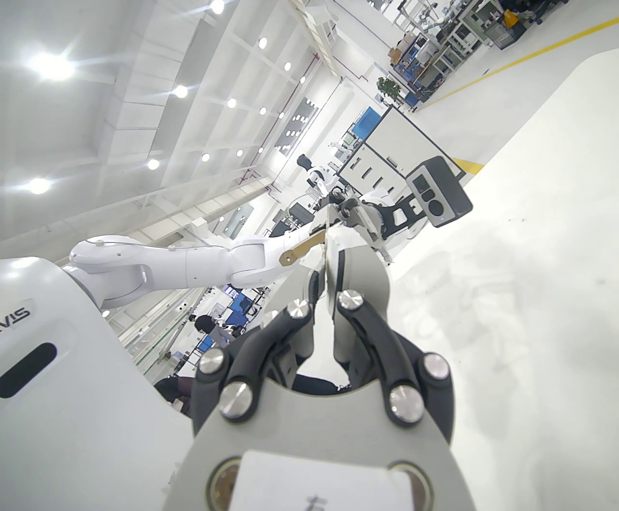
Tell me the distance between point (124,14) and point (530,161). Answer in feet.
13.2 ft.
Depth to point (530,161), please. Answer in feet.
1.2 ft.
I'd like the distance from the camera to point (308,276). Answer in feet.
0.3 ft.
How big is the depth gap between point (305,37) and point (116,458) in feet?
15.2 ft.
